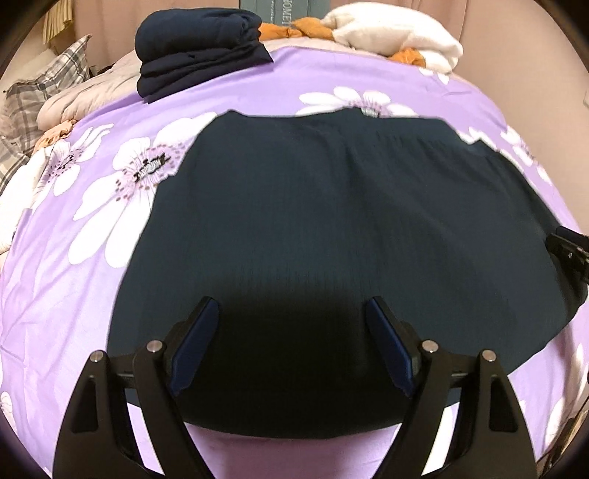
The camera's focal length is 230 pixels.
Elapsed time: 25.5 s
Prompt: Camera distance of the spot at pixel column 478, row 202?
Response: 0.159 meters.

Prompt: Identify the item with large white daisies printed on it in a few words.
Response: A flowered bedsheet

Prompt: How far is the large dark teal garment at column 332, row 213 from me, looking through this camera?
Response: 0.143 meters.

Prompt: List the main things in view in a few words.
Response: Dark garment, folded dark cloth, flowered bedsheet, plaid fabric, white bundle, black grippers

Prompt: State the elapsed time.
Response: The elapsed time is 25.5 s.

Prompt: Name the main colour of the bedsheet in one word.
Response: Purple

